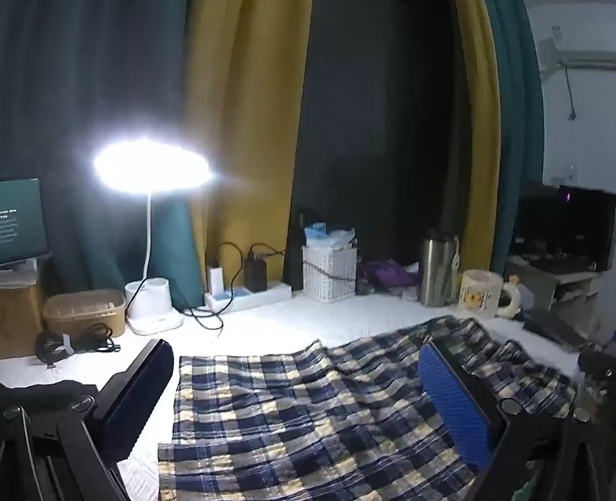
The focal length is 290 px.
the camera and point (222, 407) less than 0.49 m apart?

Yes.

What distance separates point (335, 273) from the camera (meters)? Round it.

0.62 m.

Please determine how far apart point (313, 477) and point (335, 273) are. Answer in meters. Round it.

0.47 m.

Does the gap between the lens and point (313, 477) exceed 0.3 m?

No.

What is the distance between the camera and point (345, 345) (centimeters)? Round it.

44 cm.

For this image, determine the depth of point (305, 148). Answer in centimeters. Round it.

69 cm.

